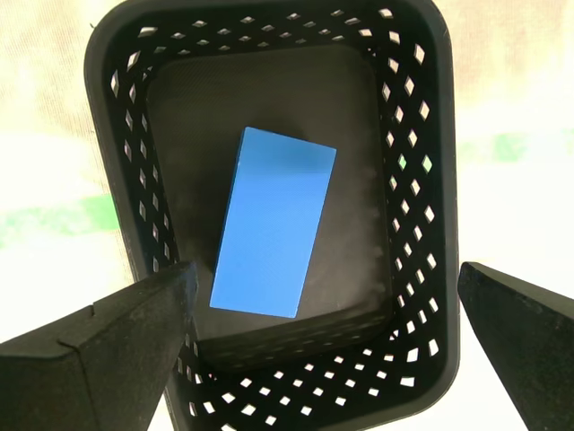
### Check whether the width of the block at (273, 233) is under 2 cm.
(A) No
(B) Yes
A

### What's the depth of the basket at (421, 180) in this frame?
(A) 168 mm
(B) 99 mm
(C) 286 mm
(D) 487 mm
A

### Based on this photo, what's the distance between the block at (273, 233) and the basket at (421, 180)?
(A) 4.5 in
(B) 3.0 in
B

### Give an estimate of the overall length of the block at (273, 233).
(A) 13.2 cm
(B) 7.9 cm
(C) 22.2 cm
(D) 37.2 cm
B

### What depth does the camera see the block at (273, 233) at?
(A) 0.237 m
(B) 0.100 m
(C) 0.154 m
C

